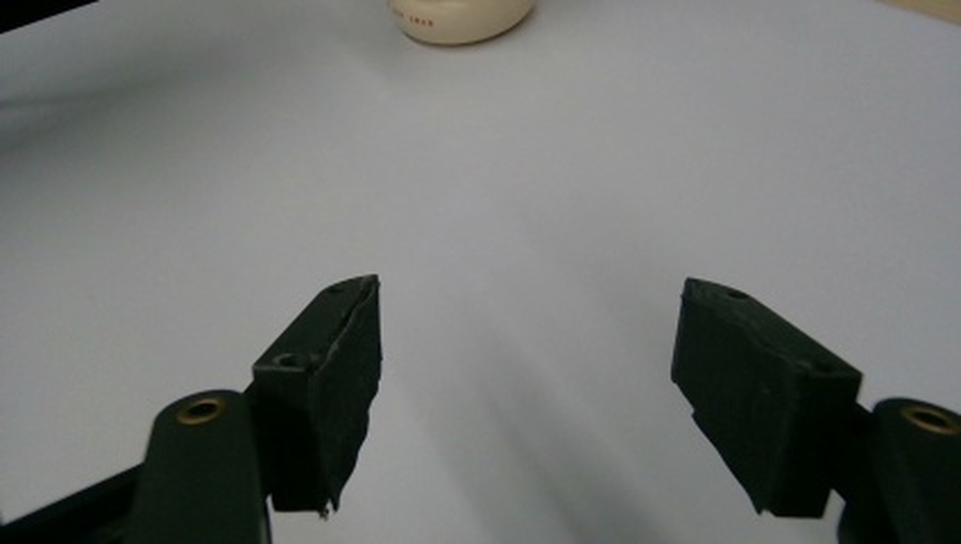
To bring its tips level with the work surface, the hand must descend 7.6 cm.
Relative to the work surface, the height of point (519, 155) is 0.0 cm.
